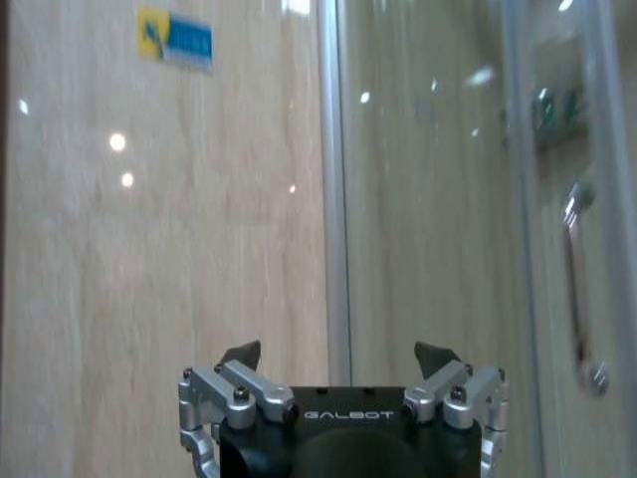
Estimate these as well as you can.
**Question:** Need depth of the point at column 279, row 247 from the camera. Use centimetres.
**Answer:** 61.3 centimetres

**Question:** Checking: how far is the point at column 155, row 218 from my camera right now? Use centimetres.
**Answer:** 51.6 centimetres

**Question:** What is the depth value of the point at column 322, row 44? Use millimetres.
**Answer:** 681 millimetres

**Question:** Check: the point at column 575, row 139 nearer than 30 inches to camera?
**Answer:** Yes

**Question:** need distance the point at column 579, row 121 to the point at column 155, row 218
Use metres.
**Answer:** 0.560 metres

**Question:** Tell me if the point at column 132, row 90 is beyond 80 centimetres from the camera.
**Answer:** No

